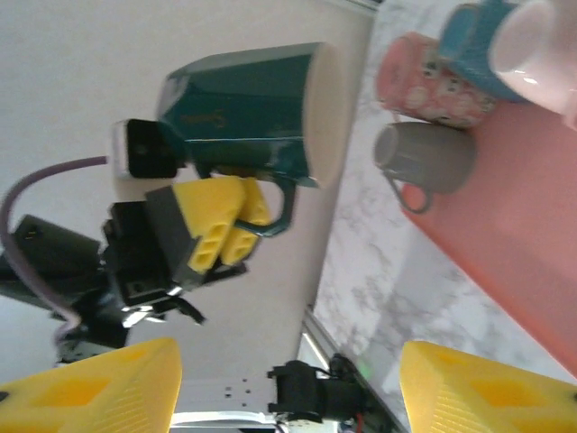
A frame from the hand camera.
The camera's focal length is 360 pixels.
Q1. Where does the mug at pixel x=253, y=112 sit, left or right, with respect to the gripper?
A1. left

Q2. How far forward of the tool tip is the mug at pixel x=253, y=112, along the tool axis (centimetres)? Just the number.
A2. 13.7

